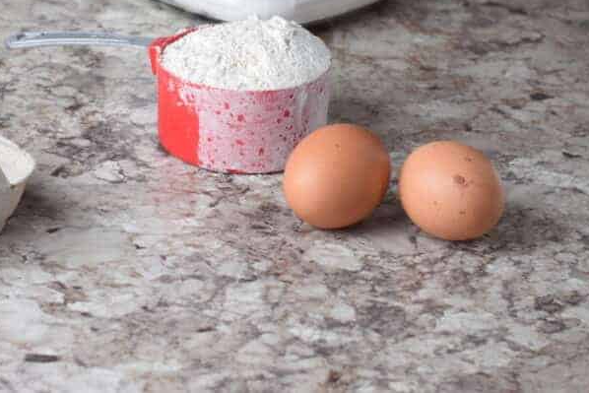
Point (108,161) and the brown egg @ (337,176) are thirteen centimetres apart.
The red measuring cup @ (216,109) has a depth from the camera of one hundred two centimetres.
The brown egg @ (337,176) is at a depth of ninety-six centimetres.
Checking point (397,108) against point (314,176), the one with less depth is point (314,176).
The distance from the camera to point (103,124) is one hundred eight centimetres.
